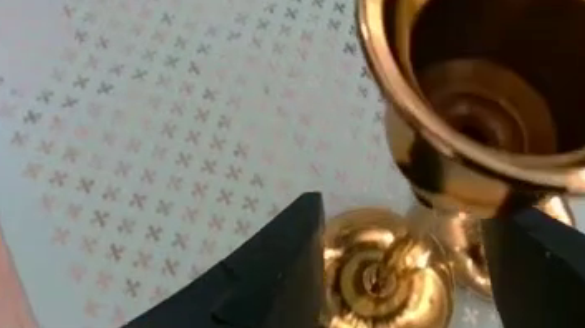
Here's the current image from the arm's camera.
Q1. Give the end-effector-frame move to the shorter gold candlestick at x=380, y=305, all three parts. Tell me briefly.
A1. The move is 0.5 centimetres to the left, 8.1 centimetres down and 7.8 centimetres forward.

